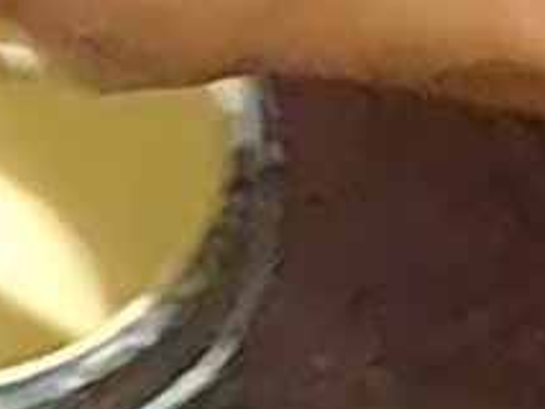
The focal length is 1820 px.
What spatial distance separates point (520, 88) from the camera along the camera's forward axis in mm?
428

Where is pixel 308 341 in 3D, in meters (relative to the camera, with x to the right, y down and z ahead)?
(0.013, 0.052, 0.701)

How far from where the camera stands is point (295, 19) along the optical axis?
1.421 feet

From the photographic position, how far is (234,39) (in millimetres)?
440

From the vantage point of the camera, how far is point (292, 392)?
69.6cm

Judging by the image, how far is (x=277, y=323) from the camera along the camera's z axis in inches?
27.69

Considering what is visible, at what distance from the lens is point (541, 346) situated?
27.83 inches

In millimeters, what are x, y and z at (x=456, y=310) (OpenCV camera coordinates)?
(70, 41, 713)

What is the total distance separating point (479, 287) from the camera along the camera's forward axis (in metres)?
0.717

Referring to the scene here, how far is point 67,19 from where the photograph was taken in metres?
0.443

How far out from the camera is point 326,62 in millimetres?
438

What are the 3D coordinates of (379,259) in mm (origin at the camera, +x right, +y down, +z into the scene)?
(41, 21, 714)
